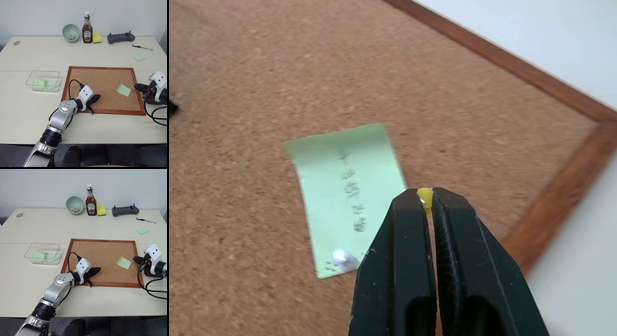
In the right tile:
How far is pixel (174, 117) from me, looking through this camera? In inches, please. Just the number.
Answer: 7.4
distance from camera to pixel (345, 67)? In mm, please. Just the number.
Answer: 223
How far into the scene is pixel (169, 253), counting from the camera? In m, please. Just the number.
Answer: 0.142
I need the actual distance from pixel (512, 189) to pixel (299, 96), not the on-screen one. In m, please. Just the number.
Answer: 0.139
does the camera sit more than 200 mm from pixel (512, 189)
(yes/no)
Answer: no
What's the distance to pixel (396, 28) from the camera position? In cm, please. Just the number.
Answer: 25.4
